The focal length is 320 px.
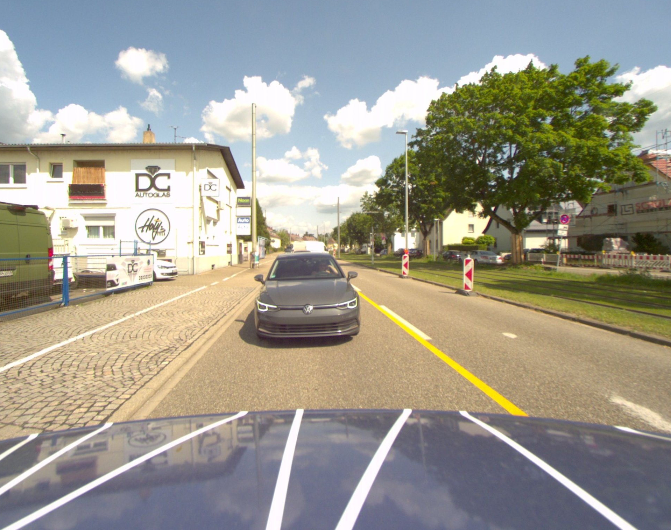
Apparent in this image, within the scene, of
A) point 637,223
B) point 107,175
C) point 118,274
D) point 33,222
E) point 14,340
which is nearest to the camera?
point 14,340

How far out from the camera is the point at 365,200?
188 feet

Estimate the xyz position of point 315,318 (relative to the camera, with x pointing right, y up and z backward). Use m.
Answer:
(-0.33, -0.78, -4.72)

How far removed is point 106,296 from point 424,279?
13496 millimetres

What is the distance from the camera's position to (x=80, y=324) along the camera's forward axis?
631 cm

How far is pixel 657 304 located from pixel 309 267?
10.7 meters

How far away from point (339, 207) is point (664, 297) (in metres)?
43.2

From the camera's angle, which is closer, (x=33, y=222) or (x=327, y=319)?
(x=327, y=319)

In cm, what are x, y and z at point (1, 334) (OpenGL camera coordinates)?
(-634, -132, -542)

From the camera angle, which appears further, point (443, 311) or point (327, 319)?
point (443, 311)

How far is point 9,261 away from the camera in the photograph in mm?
6593

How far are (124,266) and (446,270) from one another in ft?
67.1

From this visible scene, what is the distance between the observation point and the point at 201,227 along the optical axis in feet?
56.9

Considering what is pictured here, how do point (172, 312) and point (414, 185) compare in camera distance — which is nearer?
point (172, 312)

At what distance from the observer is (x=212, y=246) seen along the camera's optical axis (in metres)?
19.8

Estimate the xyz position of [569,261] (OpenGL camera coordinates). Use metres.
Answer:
(22.44, 0.48, -33.80)

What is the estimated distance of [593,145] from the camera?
783 inches

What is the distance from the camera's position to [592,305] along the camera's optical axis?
10.2m

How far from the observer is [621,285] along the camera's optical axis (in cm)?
1481

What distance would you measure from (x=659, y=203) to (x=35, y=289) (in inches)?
1530

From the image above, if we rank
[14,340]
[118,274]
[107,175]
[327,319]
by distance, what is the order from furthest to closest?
[107,175]
[118,274]
[14,340]
[327,319]

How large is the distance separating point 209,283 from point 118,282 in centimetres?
471

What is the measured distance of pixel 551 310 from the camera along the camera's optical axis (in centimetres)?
887
